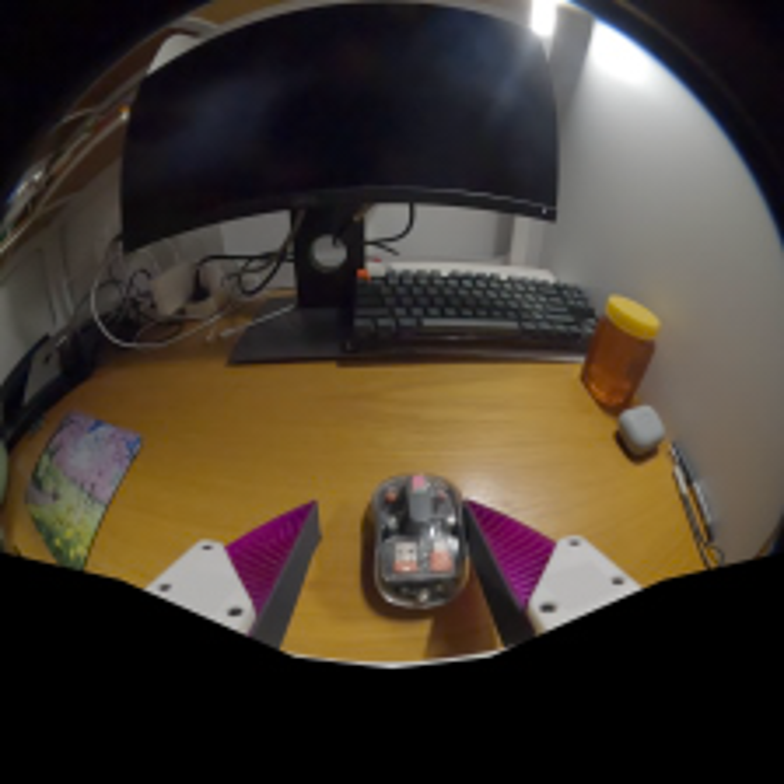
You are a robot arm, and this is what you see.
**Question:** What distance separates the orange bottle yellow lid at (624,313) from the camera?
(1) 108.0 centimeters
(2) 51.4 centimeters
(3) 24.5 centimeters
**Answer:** (3) 24.5 centimeters

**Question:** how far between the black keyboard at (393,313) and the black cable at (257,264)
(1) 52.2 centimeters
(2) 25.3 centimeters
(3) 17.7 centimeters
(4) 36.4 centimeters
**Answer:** (4) 36.4 centimeters

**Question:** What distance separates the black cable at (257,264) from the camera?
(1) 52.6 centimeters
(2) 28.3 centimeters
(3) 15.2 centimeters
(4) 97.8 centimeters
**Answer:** (1) 52.6 centimeters

